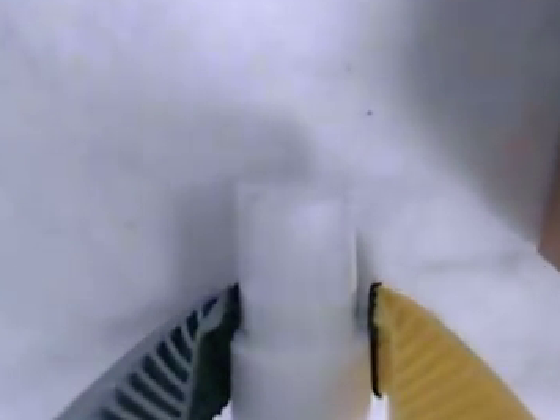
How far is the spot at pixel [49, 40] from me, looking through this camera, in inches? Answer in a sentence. From the lens, the spot at pixel [49, 40] is about 5.0 inches away.
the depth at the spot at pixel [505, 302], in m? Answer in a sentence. The spot at pixel [505, 302] lies at roughly 0.134 metres from the camera.
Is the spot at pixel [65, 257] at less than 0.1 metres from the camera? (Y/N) N
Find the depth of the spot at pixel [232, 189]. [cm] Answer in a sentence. The spot at pixel [232, 189] is at a depth of 13.3 centimetres.
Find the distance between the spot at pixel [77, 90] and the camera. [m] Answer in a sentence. Measured from the camera, the spot at pixel [77, 90] is 0.129 metres away.
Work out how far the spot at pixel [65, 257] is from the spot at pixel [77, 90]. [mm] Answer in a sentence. The direct distance between the spot at pixel [65, 257] and the spot at pixel [77, 90] works out to 30 millimetres.
